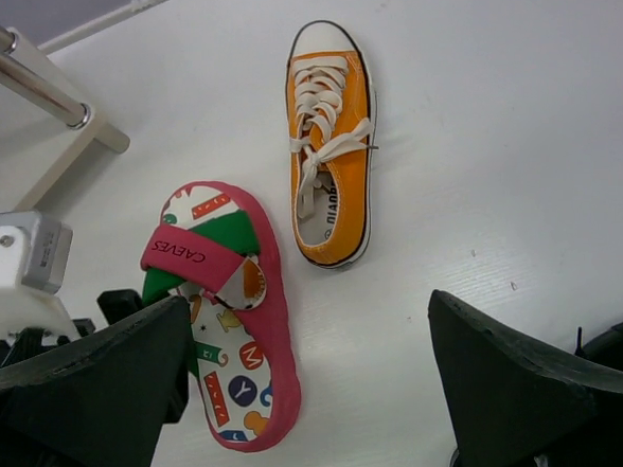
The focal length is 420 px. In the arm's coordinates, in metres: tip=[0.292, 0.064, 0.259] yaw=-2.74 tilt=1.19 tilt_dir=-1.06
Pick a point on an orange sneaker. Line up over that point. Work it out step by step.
Orange sneaker: pixel (331, 195)
Where the gripper would land: (388, 347)
Error right in the image: about -0.040 m
Error up in the image: about 0.132 m
Image right, in the arm's axes = (cos(yaw), sin(yaw)) = (cos(-2.74), sin(-2.74)) = (-0.920, -0.391)
Image up, in the arm's axes = (-sin(yaw), cos(yaw)) = (0.391, -0.920)
Move = error right * image right + error up * image up = -0.040 * (-0.920, -0.391) + 0.132 * (0.391, -0.920) = (0.088, -0.106) m
New position = tip + move = (0.292, 0.064) + (0.088, -0.106) = (0.380, -0.042) m
Distance to move = sqrt(0.088^2 + (-0.106)^2) = 0.138 m
Already lined up (within 0.02 m)? 0.138 >= 0.02, so no
